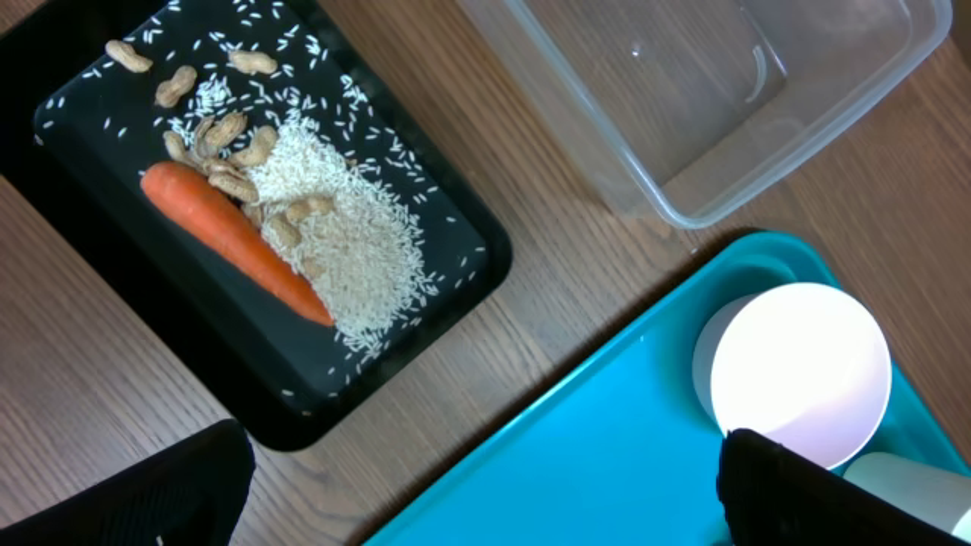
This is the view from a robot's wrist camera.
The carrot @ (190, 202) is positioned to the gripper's left.
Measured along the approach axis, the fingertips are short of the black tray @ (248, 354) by 18.5 cm.
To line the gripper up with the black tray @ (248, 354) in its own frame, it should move 15.1 cm left and 11.0 cm down.
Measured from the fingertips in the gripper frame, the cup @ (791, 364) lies 20.7 cm right, 13.0 cm down and 20.1 cm forward.
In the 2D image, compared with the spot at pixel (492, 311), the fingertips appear lower.
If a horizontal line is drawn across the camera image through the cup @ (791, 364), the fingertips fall below it.
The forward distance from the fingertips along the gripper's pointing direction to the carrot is 19.8 cm.
